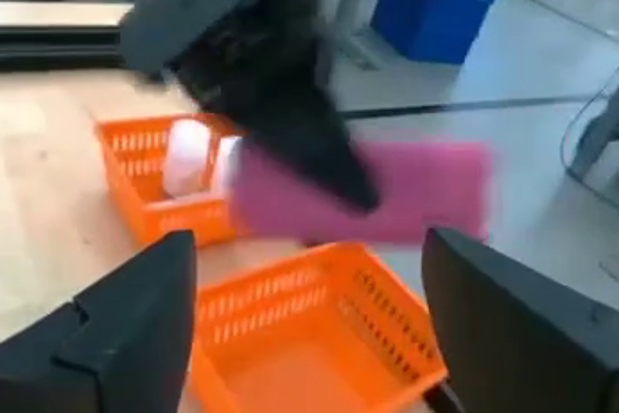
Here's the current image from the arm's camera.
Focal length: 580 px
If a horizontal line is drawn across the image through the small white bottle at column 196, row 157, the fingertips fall below it.
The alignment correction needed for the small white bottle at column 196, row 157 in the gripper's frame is 5.6 centimeters left and 11.0 centimeters down.
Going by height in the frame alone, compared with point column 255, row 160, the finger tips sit lower.
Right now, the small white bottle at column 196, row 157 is 36.4 centimeters from the gripper tips.
